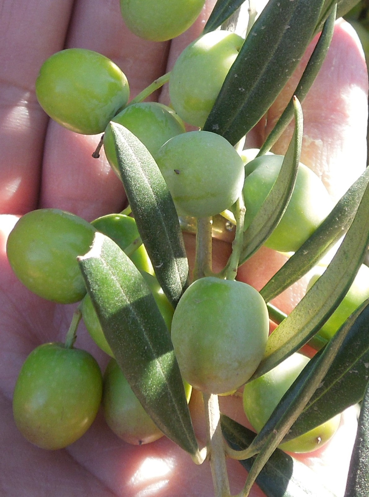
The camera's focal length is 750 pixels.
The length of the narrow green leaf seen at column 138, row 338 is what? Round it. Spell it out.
Four centimetres
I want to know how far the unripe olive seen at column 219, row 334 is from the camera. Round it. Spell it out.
Fourteen centimetres
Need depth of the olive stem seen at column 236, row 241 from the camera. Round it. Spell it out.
Fifteen centimetres
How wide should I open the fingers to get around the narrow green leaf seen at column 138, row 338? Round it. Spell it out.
One centimetre
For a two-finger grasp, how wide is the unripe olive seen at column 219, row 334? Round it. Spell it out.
Two centimetres
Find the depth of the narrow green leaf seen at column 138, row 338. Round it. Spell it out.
Thirteen centimetres
